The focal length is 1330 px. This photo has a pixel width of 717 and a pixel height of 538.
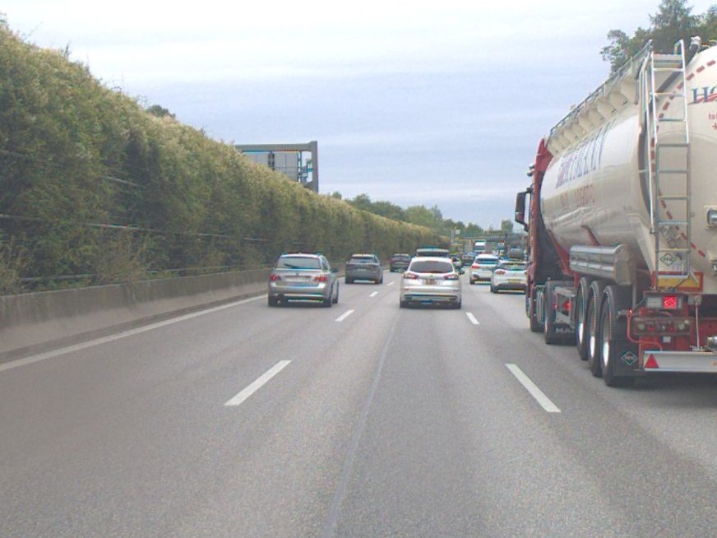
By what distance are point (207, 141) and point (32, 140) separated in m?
19.2

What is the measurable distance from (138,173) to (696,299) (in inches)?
822

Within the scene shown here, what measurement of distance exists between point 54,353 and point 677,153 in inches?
436

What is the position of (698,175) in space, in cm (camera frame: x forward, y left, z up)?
(1289, -335, 88)

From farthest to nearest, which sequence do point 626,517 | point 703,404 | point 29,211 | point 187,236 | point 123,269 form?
point 187,236 > point 123,269 > point 29,211 > point 703,404 > point 626,517

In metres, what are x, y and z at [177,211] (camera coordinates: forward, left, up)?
(35.77, 4.81, 1.45)

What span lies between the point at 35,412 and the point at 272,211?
142ft

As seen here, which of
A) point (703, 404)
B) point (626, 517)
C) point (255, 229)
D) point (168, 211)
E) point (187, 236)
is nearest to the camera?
point (626, 517)

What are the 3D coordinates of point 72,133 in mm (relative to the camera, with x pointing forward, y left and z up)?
(24544, 5180, 2349)

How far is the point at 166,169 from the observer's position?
32.8 metres

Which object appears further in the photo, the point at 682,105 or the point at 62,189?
the point at 62,189

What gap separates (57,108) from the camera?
924 inches

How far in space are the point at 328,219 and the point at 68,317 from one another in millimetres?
56985

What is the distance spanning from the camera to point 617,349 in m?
15.6

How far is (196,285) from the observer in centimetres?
3598

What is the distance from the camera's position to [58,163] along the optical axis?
24.4m

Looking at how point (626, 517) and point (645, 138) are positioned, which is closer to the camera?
point (626, 517)

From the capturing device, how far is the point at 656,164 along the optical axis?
43.2ft

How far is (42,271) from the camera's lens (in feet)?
78.3

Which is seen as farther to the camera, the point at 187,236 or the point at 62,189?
the point at 187,236

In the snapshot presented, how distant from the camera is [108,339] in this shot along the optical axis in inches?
928

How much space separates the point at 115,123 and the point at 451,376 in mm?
13395

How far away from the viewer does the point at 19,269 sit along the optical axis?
2227 cm
